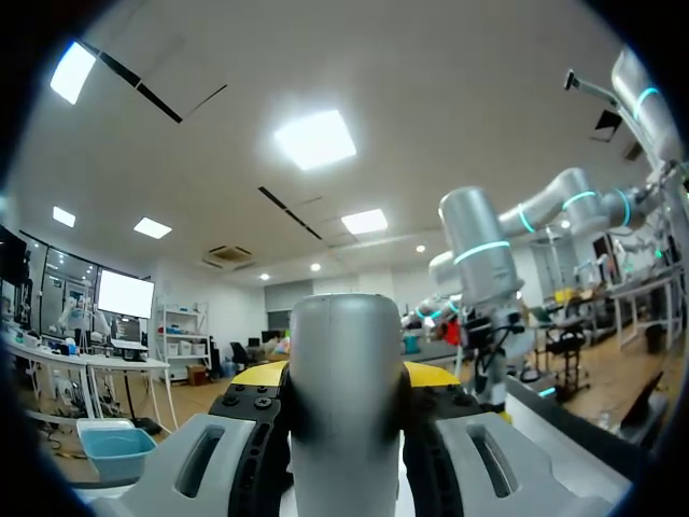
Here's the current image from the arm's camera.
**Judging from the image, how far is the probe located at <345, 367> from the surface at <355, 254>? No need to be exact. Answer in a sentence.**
The distance of the probe located at <345, 367> from the surface at <355, 254> is about 4.6 m.

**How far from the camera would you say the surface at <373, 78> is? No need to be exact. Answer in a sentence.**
The surface at <373, 78> is at a depth of 1.3 m.

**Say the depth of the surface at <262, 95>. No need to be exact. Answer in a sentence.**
The camera is separated from the surface at <262, 95> by 1.3 m.

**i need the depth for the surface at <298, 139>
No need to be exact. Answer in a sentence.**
The distance from the camera to the surface at <298, 139> is 1.7 m.

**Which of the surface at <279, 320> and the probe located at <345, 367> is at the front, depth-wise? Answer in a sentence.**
Weighing the surface at <279, 320> against the probe located at <345, 367> for camera distance, the nearer is the probe located at <345, 367>.

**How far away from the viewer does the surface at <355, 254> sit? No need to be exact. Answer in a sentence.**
The camera depth at the surface at <355, 254> is 4.6 m.

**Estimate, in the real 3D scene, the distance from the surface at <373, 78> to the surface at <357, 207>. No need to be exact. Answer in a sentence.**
A string stretched from the surface at <373, 78> to the surface at <357, 207> would measure 1.9 m.

